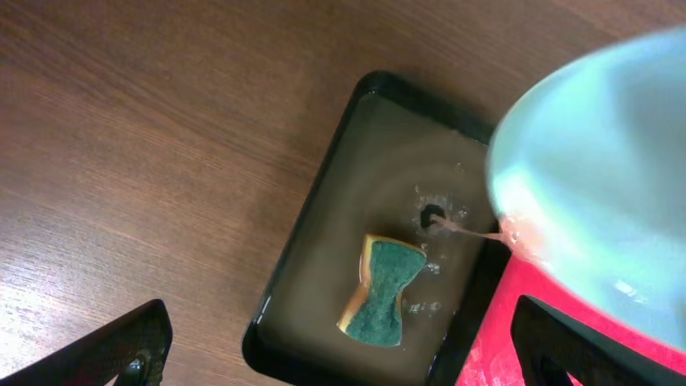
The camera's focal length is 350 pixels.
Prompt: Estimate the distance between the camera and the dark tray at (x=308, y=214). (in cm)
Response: about 32 cm

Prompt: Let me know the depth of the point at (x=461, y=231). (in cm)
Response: about 34 cm

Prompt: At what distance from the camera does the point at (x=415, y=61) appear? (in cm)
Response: about 33 cm

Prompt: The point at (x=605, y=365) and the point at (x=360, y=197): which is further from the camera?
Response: the point at (x=360, y=197)

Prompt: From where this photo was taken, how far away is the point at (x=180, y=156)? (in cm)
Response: about 30 cm

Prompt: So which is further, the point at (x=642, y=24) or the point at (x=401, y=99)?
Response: the point at (x=642, y=24)

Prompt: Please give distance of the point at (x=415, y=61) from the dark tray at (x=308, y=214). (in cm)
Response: about 18 cm

